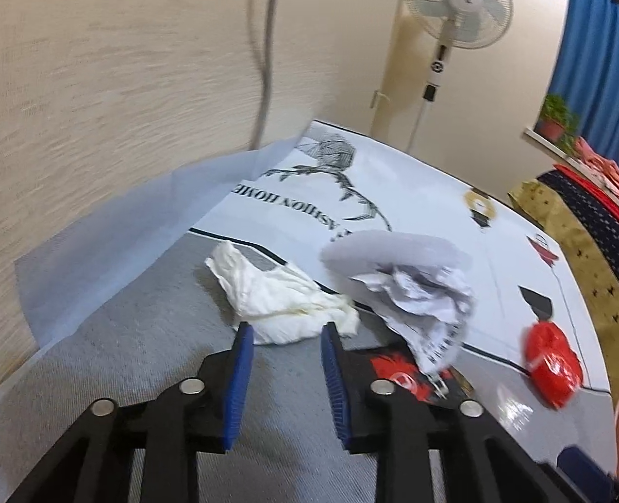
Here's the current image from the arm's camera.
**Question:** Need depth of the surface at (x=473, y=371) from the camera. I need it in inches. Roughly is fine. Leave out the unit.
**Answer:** 7

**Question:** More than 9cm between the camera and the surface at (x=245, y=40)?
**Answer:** yes

